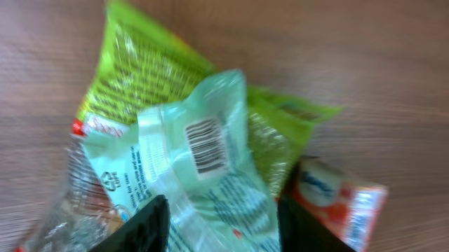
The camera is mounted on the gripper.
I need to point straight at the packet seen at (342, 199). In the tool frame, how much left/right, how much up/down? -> right by 7.2 centimeters / down by 2.8 centimeters
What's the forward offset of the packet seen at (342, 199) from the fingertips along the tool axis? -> 3.3 centimeters
